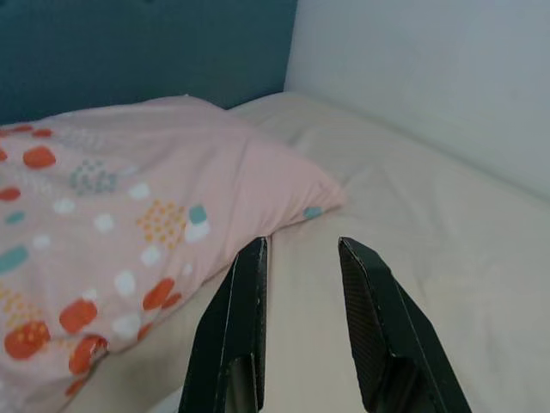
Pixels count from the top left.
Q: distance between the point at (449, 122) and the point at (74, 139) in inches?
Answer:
29.8 inches
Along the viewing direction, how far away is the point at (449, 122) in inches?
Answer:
31.9 inches
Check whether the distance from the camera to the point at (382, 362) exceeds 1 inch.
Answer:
Yep
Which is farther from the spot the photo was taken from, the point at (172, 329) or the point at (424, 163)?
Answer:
The point at (424, 163)
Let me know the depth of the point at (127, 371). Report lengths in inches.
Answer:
14.6 inches
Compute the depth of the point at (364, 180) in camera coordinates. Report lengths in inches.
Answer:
27.5 inches
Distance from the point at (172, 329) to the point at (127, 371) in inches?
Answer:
2.4 inches
